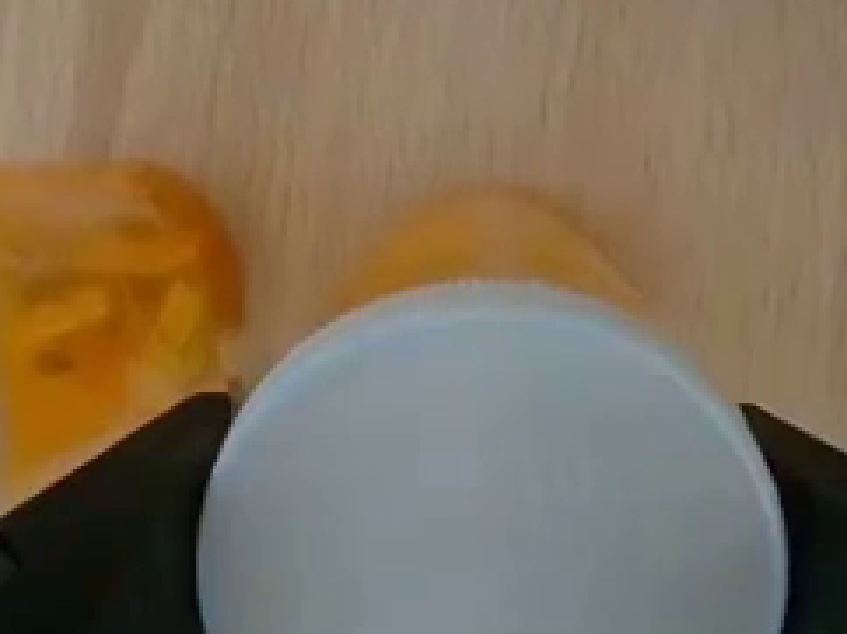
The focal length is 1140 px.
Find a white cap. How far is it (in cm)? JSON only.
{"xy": [491, 523], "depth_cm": 8.3}
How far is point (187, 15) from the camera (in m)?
0.158
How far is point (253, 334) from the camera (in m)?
0.163
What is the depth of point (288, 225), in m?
0.159
